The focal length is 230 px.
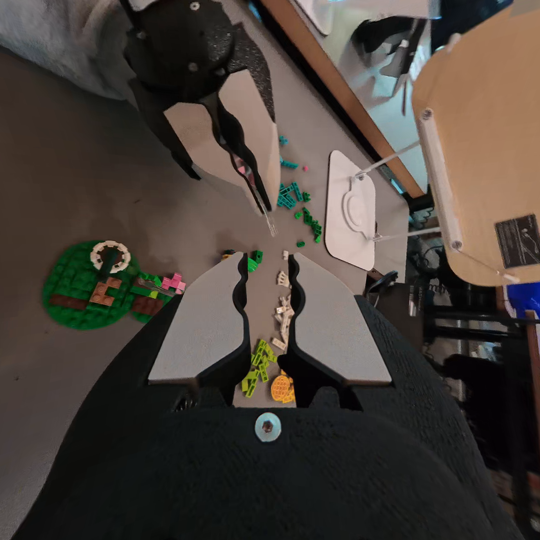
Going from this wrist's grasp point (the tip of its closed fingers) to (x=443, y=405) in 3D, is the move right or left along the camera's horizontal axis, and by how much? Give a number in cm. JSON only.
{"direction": "right", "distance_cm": 4.5}

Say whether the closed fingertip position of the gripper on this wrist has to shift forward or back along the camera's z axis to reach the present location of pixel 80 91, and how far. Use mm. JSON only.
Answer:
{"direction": "forward", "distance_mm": 69}

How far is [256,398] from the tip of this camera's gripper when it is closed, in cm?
23.0

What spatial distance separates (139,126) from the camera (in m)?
0.24

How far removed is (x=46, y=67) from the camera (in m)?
0.20

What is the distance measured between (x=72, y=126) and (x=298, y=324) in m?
0.27

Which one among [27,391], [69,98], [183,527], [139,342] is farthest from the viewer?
[69,98]

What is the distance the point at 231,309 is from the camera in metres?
0.09

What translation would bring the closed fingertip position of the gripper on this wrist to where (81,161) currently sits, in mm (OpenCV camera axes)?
(-173, -92, 64)

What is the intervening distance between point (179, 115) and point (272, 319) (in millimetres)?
252

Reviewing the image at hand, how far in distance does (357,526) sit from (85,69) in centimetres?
32.2

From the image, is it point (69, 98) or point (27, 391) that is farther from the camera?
point (69, 98)

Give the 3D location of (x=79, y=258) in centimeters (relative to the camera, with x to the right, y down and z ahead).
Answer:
(-16.4, -1.0, 19.4)

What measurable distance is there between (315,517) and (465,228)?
16.87 inches

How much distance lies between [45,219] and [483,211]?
20.23 inches

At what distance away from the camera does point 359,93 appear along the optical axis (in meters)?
0.45

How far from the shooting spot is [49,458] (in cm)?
17.6

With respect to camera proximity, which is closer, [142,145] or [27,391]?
[27,391]

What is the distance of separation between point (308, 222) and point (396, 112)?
17.18 inches

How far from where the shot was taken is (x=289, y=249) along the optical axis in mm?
357

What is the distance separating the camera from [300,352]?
7.1 centimetres

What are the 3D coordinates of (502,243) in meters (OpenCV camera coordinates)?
(0.333, -0.037, 0.324)

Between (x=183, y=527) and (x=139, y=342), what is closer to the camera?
(x=183, y=527)

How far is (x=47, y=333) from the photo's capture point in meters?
0.18

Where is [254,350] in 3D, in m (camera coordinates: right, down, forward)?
(-0.020, 0.106, 0.300)

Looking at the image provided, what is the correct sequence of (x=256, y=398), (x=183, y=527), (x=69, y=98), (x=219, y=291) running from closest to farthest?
(x=183, y=527) < (x=219, y=291) < (x=69, y=98) < (x=256, y=398)

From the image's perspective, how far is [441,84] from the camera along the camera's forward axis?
31.3 centimetres
